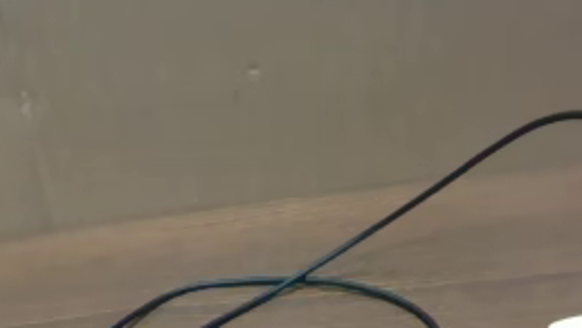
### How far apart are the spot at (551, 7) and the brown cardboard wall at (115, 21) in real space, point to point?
335 millimeters

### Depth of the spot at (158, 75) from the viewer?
600 millimeters

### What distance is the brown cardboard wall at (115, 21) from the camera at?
583 millimeters

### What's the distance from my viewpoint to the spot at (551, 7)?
613 millimeters

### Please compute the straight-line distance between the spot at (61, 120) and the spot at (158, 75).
91 millimeters

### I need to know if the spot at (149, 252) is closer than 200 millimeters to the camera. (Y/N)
N

